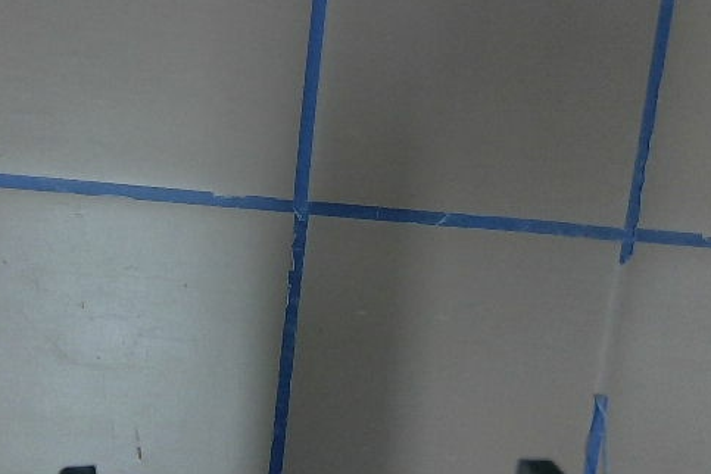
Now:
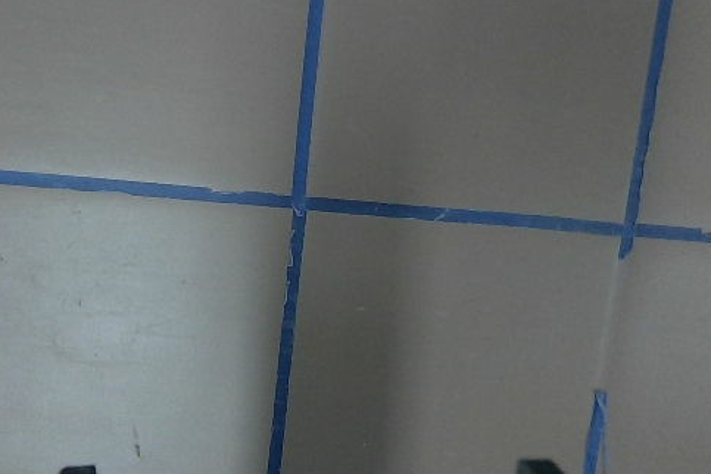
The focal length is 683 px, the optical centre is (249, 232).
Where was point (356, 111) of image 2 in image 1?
[358, 115]
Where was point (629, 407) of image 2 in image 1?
[629, 411]
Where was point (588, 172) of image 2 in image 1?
[588, 177]
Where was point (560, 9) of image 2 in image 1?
[561, 15]
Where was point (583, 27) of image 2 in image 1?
[584, 32]
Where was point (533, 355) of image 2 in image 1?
[534, 359]
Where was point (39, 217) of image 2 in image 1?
[41, 220]
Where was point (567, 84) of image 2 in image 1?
[568, 89]
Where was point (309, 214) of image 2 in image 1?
[311, 218]
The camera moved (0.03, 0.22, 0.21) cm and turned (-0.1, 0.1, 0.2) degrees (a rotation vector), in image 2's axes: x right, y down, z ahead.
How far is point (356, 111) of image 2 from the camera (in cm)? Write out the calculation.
Match in image 1: (358, 115)
Lens distortion: small
Corrected for the turn = (358, 115) rotated by (0.1, -0.1, -0.2) degrees = (356, 113)
Disparity in y = 113 - 111 = 2 px, too small to triangulate
Depth by eye ≈ 48.1 cm
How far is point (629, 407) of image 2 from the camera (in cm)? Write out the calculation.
Match in image 1: (629, 411)
Lens distortion: small
Corrected for the turn = (629, 411) rotated by (0.1, -0.1, -0.2) degrees = (628, 408)
Disparity in x = 628 - 629 = -1 px, too small to triangulate
Depth by eye ≈ 51.5 cm
